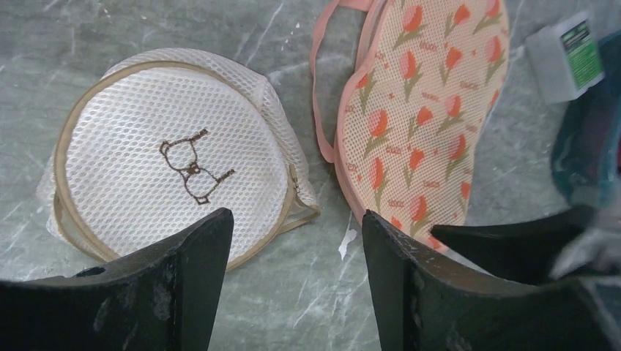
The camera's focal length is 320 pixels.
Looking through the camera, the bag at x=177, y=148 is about 0.24 m away.
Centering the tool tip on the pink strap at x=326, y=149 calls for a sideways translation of 0.02 m to the right.
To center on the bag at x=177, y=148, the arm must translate left.
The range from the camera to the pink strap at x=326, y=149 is 0.32 m.
